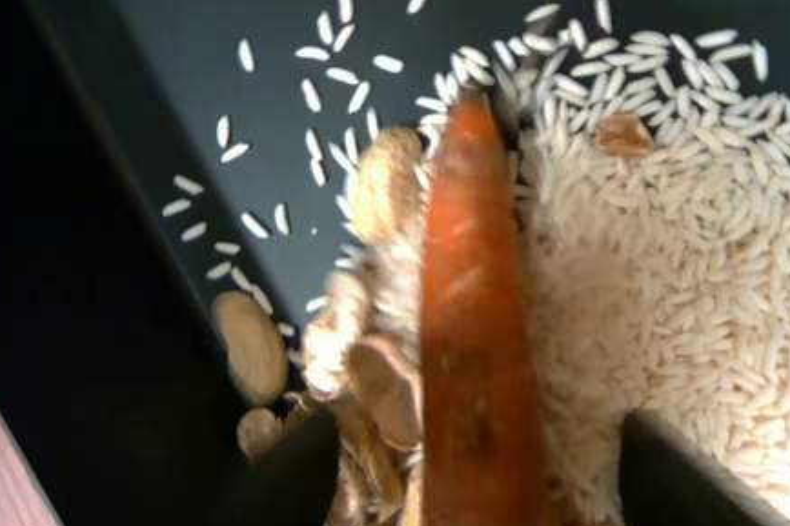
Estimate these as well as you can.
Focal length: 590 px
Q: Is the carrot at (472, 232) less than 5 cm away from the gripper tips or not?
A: Yes.
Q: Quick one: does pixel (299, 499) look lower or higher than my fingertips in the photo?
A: Lower.
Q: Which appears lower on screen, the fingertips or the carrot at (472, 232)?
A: The fingertips.
